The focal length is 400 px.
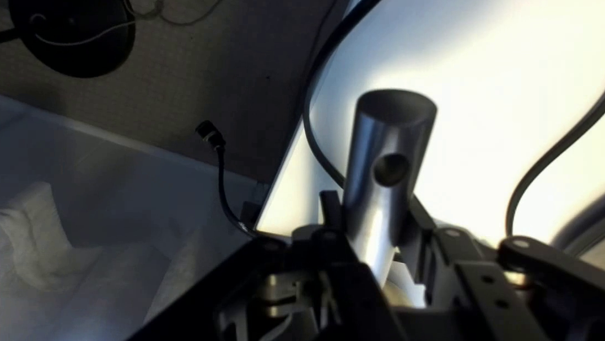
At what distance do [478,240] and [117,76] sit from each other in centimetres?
98.6

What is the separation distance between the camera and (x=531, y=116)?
0.26m

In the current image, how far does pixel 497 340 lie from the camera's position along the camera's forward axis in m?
0.08

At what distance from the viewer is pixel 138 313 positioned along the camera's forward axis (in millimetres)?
467

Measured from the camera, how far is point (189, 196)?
992mm

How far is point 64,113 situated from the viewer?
3.515ft

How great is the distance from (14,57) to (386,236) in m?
1.19

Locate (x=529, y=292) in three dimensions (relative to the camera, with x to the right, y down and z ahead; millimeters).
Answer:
(66, 36, 119)

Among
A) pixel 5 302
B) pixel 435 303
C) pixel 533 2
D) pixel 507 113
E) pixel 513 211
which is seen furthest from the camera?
pixel 5 302

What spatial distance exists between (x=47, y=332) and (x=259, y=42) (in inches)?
29.04

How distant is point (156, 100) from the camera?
1045mm

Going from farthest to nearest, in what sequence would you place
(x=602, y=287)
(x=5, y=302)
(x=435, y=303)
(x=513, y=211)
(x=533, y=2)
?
(x=5, y=302) > (x=513, y=211) > (x=533, y=2) > (x=435, y=303) > (x=602, y=287)

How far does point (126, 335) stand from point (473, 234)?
1.218 feet

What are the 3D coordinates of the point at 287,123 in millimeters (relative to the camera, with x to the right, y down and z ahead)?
(-39, -123, 1062)

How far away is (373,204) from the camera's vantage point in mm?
139

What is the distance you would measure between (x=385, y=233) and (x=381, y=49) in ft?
0.43

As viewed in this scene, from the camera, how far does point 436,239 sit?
0.421 feet

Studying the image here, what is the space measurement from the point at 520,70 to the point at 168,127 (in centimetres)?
97.1

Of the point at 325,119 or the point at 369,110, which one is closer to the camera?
the point at 369,110

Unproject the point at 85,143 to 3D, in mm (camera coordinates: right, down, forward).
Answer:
(-558, -69, 1029)

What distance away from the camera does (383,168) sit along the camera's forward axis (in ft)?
0.43

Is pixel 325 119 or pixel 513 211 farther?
pixel 513 211

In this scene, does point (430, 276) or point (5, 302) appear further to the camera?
point (5, 302)
